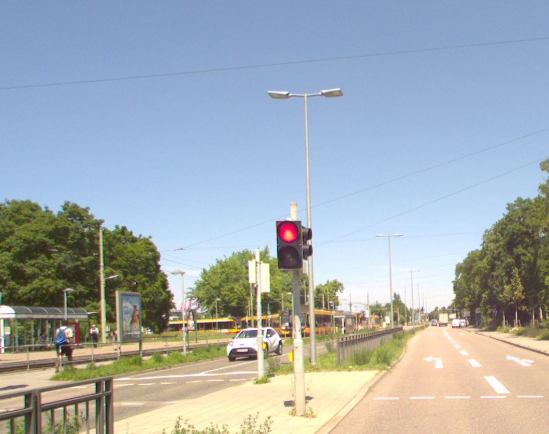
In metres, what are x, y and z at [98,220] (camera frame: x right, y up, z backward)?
(-18.22, -0.97, -65.22)

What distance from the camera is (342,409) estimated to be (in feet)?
26.7

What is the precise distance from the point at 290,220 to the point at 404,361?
11.7 m

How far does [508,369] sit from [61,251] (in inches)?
2397

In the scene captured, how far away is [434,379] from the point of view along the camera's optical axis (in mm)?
11546

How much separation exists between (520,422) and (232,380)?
9.87 meters

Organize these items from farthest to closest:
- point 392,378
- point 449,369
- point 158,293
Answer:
point 158,293 → point 449,369 → point 392,378

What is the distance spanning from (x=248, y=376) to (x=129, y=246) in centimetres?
6482

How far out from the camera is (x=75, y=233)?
65.6 meters

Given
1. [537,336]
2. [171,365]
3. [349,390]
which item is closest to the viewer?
[349,390]

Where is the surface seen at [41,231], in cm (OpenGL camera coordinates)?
(-2271, -227, -6253)

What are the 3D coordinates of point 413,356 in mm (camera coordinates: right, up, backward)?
(5639, -5599, -19864)

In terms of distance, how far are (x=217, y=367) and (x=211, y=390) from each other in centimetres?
854

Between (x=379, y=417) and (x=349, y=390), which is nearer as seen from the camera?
(x=379, y=417)

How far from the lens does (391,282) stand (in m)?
40.8

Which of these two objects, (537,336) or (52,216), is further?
(52,216)

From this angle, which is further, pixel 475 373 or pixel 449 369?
pixel 449 369

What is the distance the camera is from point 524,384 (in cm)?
983

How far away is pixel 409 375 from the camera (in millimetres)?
12938

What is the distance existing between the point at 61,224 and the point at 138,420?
184 ft

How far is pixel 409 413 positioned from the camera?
7563 mm

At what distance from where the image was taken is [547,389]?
901cm

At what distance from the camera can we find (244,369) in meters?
19.1
